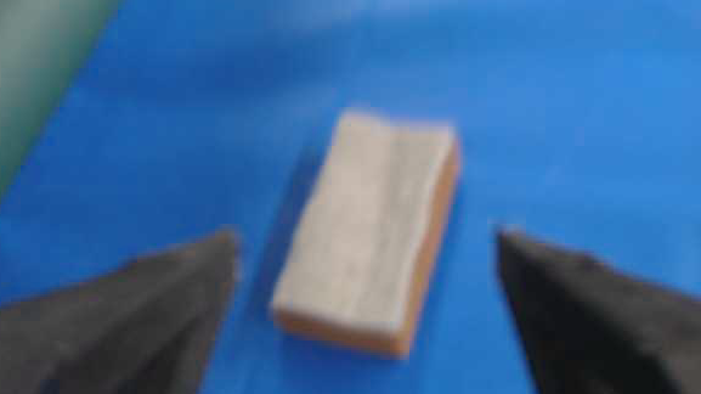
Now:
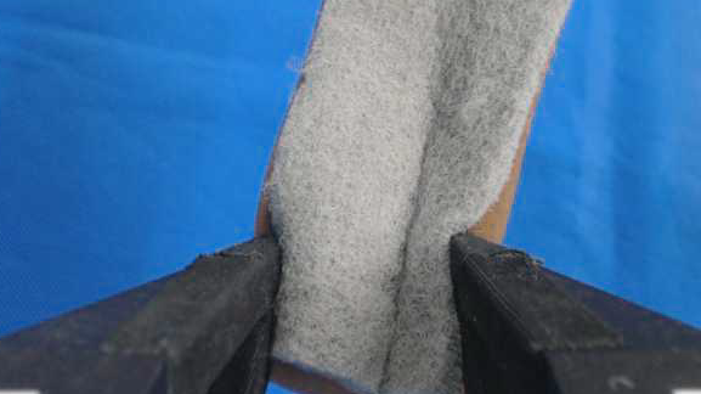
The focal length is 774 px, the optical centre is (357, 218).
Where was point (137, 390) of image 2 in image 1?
on the gripper
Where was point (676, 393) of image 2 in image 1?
moved
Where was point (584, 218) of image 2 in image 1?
out of view
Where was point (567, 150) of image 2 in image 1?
out of view
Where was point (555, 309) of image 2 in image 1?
on the gripper
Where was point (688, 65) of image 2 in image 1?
out of view
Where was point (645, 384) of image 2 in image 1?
on the gripper
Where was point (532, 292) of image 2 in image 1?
on the gripper
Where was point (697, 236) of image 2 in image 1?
out of view
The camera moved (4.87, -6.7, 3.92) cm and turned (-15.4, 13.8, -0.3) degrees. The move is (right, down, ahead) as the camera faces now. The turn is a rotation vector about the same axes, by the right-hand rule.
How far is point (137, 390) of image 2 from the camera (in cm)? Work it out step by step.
In image 1: it moves with the camera, so can't triangulate
Estimated depth ≈ 8.7 cm
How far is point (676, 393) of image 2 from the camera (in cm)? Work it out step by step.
In image 1: it moved, so can't triangulate
Estimated depth ≈ 8.8 cm
